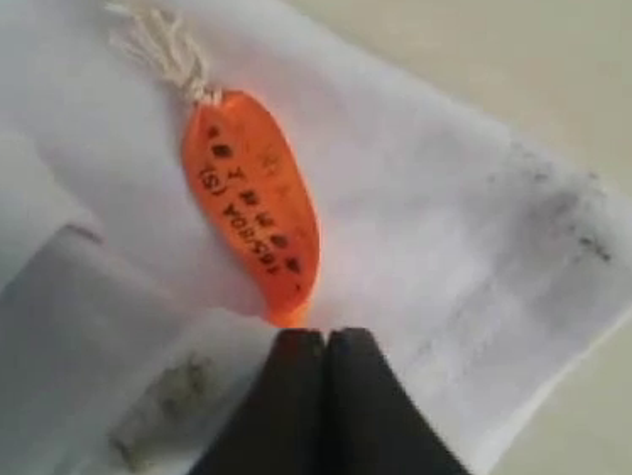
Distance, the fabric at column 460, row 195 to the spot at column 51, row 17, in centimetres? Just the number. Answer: 8.3
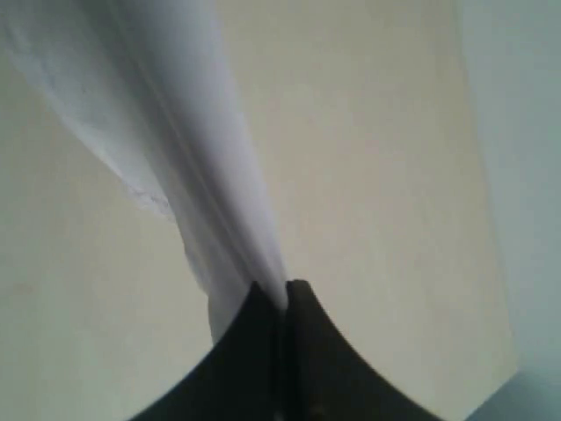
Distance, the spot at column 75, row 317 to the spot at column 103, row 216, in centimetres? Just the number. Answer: 7.8
